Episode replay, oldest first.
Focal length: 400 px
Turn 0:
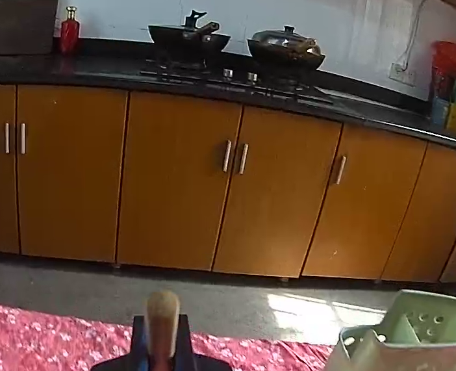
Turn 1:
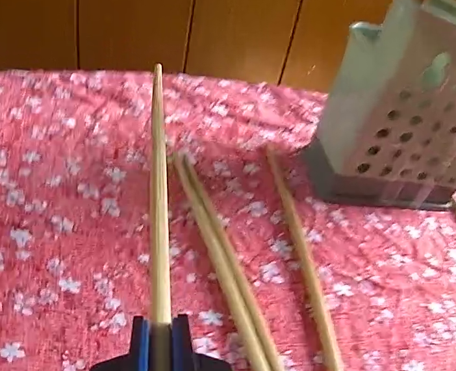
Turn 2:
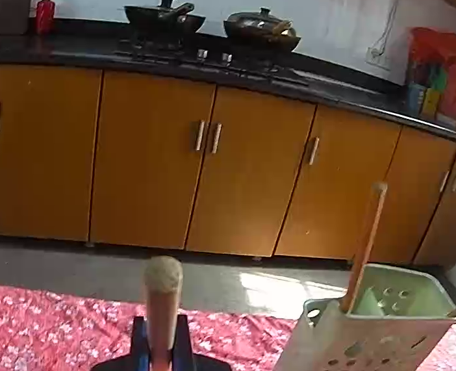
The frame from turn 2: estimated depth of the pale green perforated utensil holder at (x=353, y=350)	0.28 meters.
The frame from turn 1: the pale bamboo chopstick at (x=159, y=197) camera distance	0.16 meters.
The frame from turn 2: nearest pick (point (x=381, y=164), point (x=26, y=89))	Point (x=26, y=89).
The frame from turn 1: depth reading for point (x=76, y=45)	1.24 meters.
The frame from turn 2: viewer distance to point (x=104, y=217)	1.44 meters.
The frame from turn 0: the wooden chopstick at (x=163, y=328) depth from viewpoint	0.10 meters.
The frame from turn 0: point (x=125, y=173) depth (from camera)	1.35 meters.
